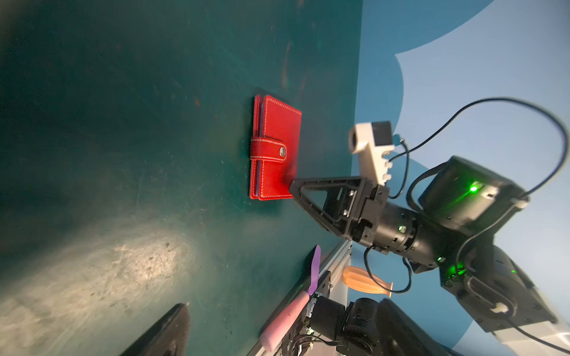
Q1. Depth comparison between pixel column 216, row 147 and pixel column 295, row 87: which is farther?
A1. pixel column 295, row 87

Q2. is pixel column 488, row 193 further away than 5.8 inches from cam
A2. Yes.

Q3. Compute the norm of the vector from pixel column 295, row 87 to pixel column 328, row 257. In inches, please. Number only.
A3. 14

